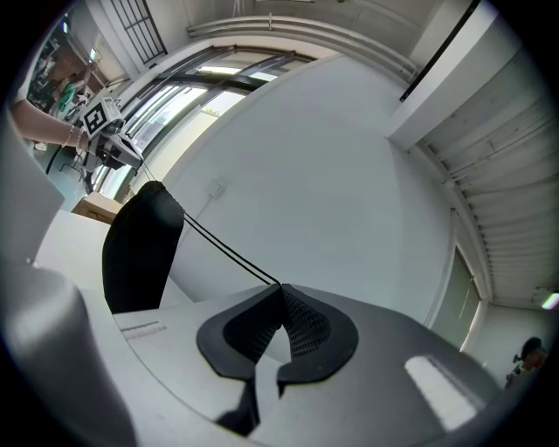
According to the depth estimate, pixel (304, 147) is 765 mm from the camera.
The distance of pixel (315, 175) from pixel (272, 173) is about 251 mm.
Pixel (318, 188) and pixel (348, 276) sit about 529 mm from each other.
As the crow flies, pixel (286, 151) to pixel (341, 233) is 586 mm.
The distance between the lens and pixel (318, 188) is 720 mm.
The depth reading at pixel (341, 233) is 685 mm.
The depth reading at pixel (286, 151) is 752 mm.
